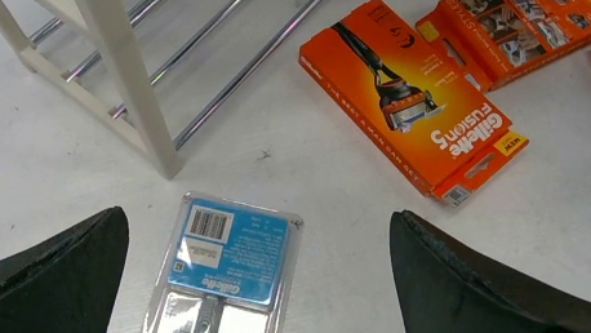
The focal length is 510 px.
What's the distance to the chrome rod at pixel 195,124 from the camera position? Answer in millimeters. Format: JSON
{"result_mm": 450}
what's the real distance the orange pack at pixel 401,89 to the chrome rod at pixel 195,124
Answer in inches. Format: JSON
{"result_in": 7.3}
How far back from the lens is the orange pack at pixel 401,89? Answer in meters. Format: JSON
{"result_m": 0.447}
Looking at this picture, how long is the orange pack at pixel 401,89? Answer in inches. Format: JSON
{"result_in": 7.6}
